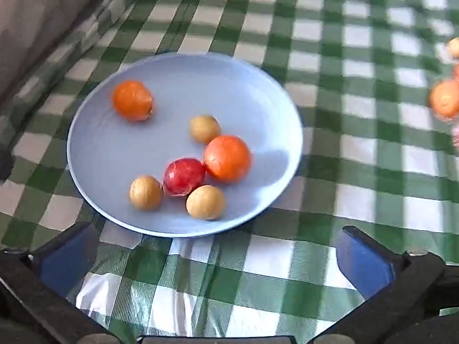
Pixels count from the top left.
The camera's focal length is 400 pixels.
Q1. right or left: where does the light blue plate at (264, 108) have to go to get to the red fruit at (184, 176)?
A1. Left

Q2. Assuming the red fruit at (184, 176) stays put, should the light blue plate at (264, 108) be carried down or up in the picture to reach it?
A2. Down

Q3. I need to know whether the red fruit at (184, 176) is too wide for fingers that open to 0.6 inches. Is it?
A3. Yes

